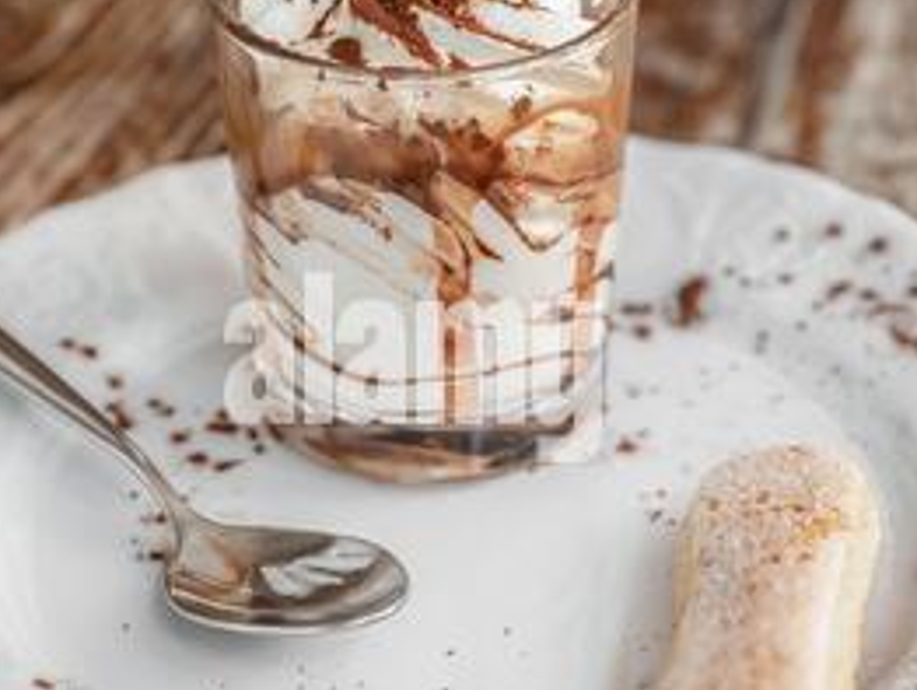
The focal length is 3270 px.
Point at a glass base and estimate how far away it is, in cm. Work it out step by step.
Pixel: (442, 450)
Edges: (274, 436), (596, 450)
Apparent span = √((596 - 274)² + (450 - 436)²) = 322 px
Actual span ≈ 5.2 cm
Distance = focal length × actual span / apparent span = 3270 × 5.2 / 322 = 52.8 cm
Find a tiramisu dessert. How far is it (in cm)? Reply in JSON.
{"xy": [432, 166], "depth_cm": 49.2}
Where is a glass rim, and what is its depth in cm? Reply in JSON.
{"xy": [421, 71], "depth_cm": 48.5}
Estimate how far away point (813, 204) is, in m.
0.573
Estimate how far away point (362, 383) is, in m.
0.521
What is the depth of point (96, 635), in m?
0.491
